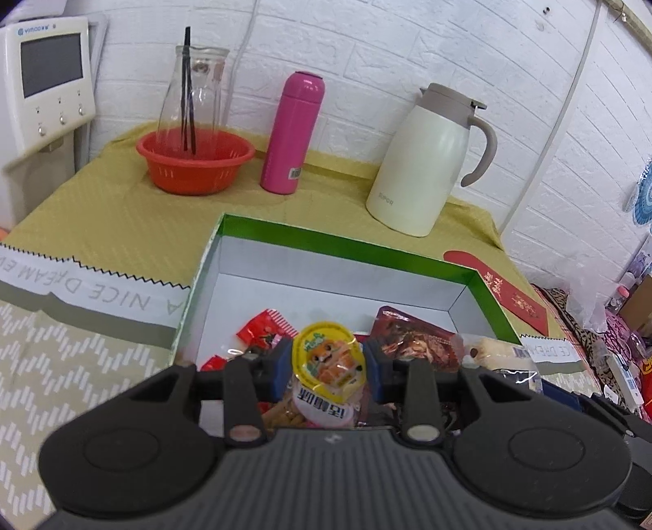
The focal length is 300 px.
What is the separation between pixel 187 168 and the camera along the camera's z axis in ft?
1.133

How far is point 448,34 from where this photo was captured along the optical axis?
0.399 metres

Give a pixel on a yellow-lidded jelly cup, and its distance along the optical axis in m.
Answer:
(326, 359), 0.144 m

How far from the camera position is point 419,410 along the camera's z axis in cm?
7.0

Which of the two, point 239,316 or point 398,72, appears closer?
point 239,316

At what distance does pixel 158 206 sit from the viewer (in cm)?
34.3

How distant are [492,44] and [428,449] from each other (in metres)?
0.658

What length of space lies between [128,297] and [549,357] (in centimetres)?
53.6

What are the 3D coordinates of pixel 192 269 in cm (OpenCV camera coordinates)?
(-14.5, -0.2, 28.2)

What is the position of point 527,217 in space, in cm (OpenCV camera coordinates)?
(49.6, -13.9, 66.4)

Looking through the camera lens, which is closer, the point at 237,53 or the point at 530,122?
the point at 237,53

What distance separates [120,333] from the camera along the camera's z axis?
197mm

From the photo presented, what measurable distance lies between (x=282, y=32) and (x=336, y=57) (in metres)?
0.105

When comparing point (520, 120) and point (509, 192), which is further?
point (509, 192)

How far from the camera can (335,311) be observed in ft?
0.992

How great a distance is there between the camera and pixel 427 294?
0.338 metres

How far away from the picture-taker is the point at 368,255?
0.971 feet

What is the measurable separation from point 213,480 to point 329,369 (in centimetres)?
10.1
